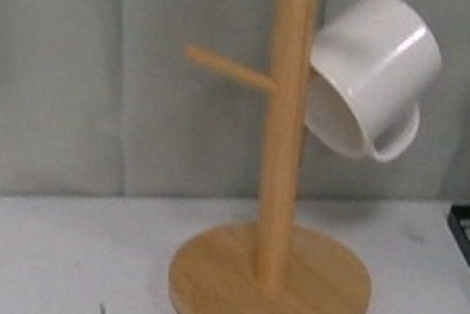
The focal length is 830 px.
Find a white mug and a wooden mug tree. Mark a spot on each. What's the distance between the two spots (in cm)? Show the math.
White mug: at (377, 59), depth ≈ 43.5 cm
Wooden mug tree: at (265, 283), depth ≈ 50.0 cm
Gap across the image ≈ 13.1 cm
Depth gap = 50.0 − 43.5 = 6.5 cm
Straight-line distance = √(gap across the image² + depth gap²) = √(13.1² + 6.5²) = 14.6 cm
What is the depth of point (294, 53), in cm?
42.0
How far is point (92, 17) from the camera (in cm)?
50.4
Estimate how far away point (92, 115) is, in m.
0.550
